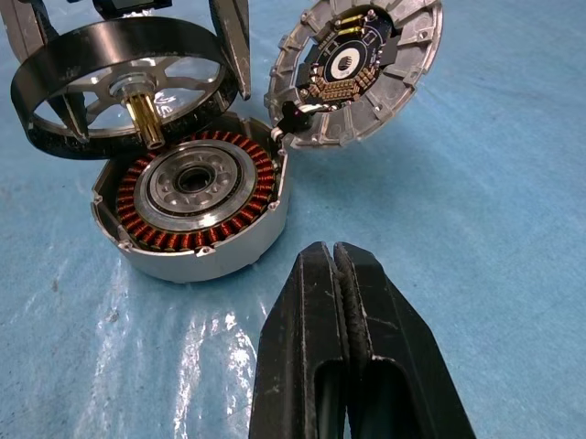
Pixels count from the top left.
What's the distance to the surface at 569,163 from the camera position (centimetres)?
I'd say 20.4 cm.
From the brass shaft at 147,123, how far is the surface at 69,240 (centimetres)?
It's about 8.8 cm.
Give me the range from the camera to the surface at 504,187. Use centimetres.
19.7 cm, roughly.
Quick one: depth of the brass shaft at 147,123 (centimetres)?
That's 16.5 cm.
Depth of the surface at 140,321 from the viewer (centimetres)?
The surface at 140,321 sits about 17.0 cm away.
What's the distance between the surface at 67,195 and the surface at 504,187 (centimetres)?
It comes to 25.5 cm.
